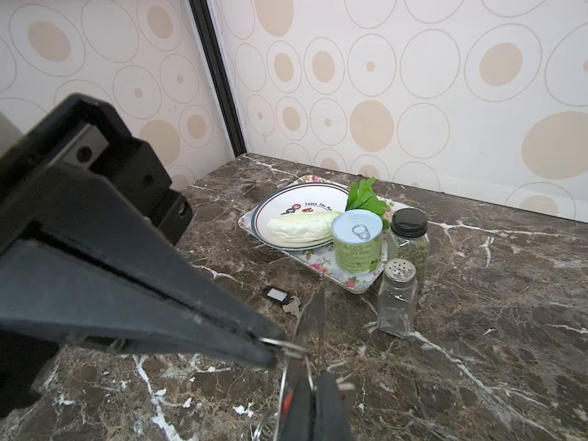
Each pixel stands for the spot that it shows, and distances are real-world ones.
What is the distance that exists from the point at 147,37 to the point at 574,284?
0.900 metres

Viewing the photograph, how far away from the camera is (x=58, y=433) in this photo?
0.333 meters

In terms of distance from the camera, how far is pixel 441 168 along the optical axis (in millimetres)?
574

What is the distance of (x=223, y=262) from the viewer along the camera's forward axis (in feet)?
1.662

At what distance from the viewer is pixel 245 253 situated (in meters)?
0.516

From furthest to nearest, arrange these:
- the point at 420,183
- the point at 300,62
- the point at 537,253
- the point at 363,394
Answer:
the point at 300,62 → the point at 420,183 → the point at 537,253 → the point at 363,394

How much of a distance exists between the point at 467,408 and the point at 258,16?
0.767m

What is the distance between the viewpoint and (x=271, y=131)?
82.8 cm

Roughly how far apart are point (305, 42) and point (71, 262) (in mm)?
662

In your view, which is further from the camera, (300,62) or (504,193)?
(300,62)

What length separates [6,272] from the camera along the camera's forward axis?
8.1 centimetres

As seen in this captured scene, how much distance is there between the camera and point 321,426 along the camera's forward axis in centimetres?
7.0

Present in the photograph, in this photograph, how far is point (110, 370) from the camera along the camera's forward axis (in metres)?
0.382

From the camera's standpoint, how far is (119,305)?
0.280 ft

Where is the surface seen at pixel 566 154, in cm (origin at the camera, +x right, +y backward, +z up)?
(44.0, -43.3, 10.0)

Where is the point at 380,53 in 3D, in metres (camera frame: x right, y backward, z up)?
(0.166, -0.545, 0.297)

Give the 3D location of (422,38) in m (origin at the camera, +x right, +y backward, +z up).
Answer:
(0.222, -0.487, 0.292)

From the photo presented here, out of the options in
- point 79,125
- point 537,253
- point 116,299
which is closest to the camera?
point 116,299

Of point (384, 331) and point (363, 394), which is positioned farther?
point (384, 331)

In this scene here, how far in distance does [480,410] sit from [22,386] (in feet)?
1.120

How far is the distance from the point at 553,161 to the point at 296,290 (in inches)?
18.44

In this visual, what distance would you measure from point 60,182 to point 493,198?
0.637m

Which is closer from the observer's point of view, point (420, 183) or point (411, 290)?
point (411, 290)
